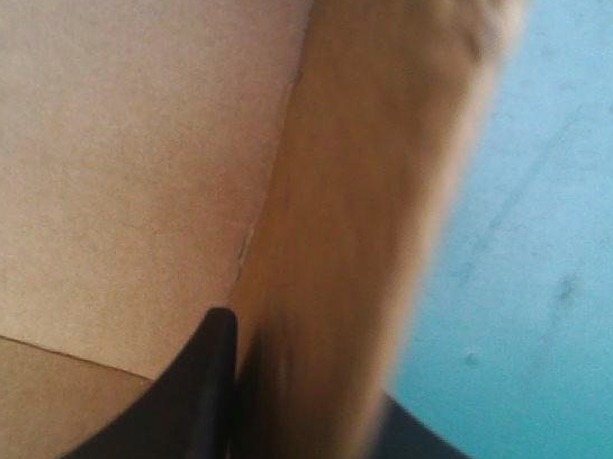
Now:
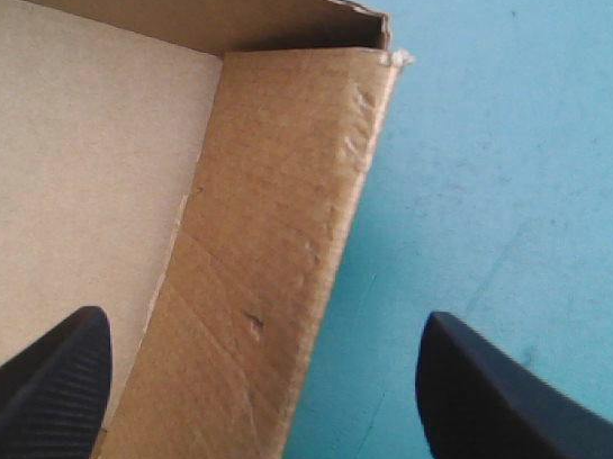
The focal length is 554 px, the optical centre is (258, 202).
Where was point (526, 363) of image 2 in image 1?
[563, 296]
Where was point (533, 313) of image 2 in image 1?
[577, 231]
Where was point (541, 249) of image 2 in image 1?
[594, 146]
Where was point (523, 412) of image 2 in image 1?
on the gripper
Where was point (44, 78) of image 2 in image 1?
out of view
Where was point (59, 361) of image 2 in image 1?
on the gripper
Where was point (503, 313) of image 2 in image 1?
[537, 232]
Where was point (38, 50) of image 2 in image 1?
out of view
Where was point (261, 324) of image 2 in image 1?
moved
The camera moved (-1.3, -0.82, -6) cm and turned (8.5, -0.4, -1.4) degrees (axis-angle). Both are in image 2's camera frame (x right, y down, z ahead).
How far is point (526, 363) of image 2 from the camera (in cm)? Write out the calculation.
Same point in image 1: (563, 296)
Lens distortion: small
With the camera's turn undone = (563, 296) rotated by (-8.5, 0.4, 1.4) degrees = (576, 392)
Shift in x = 576 - 526 = 50 px
Pixels from centre = 576 - 258 = 318 px
Depth = (focal length * move right - pixels from centre * move ahead) / shift = (554 * (-1.3) - 318 * (-6)) / 50 = (-720.2 - (-1908)) / 50 = 1187.8 / 50 = 23.8 cm
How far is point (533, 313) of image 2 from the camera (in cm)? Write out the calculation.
Same point in image 1: (577, 231)
Lens distortion: small
With the camera's turn undone = (577, 231) rotated by (-8.5, 0.4, 1.4) degrees = (587, 323)
Shift in x = 587 - 533 = 54 px
Pixels from centre = 587 - 258 = 329 px
Depth = (focal length * move right - pixels from centre * move ahead) / shift = (554 * (-1.3) - 329 * (-6)) / 54 = (-720.2 - (-1974)) / 54 = 1253.8 / 54 = 23.2 cm
